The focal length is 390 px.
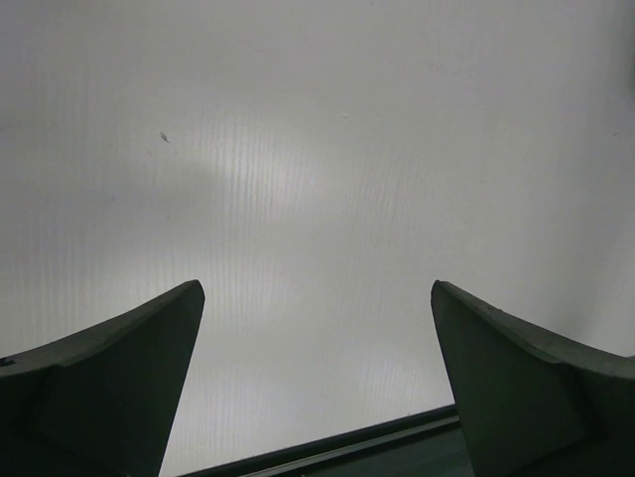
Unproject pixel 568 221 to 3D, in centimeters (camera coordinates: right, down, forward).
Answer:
(30.4, -2.9, 47.2)

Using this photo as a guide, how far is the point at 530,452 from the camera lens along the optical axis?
0.265 feet

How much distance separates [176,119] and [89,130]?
50 millimetres

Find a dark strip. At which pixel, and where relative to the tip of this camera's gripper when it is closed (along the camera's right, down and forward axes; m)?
(326, 448), offset (0.009, 0.188, 0.240)

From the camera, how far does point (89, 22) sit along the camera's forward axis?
213mm

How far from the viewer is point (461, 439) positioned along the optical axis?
0.494 metres

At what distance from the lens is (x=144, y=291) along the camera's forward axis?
0.873ft

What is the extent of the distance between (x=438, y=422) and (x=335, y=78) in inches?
15.82

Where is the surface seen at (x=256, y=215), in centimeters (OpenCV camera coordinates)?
(-4.7, -2.2, 28.8)

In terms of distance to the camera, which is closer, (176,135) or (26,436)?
(26,436)

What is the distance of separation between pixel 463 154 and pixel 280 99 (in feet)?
0.619

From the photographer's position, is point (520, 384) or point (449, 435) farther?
point (449, 435)

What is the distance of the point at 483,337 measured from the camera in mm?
103

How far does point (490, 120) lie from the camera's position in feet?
1.212

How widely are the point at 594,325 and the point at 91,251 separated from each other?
2.165 feet

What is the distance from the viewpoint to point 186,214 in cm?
26.5

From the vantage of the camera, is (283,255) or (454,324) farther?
(283,255)

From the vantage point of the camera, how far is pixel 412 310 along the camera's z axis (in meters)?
0.389
